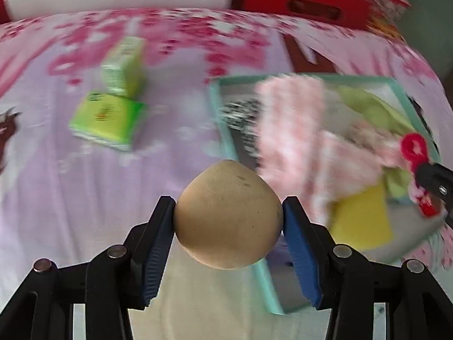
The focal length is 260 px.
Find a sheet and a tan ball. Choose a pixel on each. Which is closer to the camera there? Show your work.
Sheet: at (30, 184), depth ~ 19.0 cm
Tan ball: at (228, 216), depth ~ 10.6 cm
Compare the depths: 10.6 < 19.0
Closer: tan ball
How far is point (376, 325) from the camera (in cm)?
18.0
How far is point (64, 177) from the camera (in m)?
0.204
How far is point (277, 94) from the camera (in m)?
0.221
